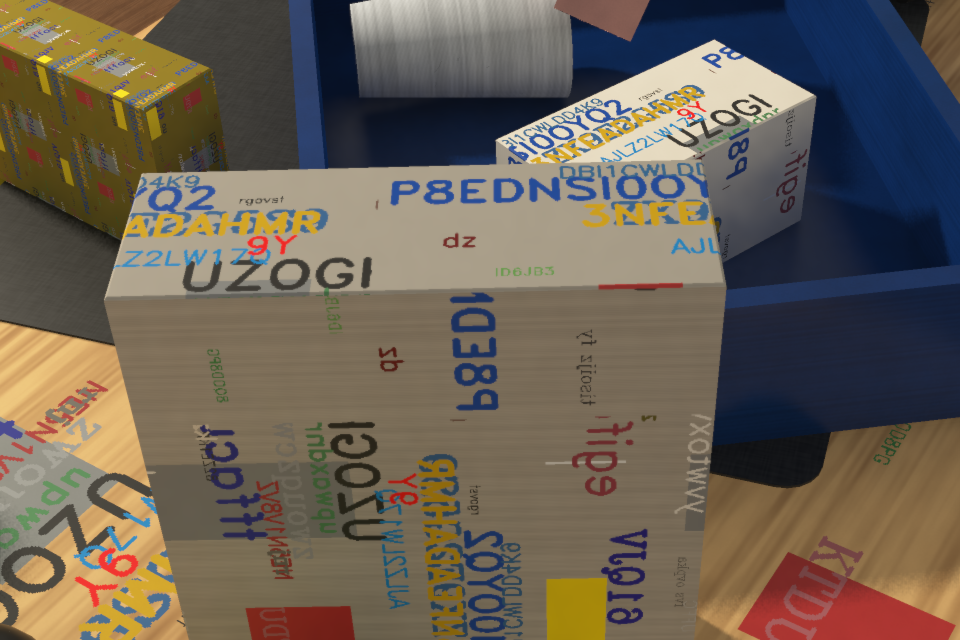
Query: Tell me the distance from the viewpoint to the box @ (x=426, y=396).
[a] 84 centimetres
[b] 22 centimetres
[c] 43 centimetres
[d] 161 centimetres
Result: c
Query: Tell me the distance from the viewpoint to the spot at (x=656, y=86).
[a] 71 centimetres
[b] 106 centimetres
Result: a
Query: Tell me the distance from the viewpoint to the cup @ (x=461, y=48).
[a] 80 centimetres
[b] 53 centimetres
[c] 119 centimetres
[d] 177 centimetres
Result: a
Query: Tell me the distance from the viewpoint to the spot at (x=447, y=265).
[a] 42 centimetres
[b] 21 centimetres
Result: a
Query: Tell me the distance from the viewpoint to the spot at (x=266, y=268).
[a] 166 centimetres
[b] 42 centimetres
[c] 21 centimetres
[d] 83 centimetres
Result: b
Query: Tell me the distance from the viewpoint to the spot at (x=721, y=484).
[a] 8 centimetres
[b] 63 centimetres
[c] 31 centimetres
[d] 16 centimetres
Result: b
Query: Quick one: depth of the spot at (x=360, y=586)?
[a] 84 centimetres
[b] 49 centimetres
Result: b
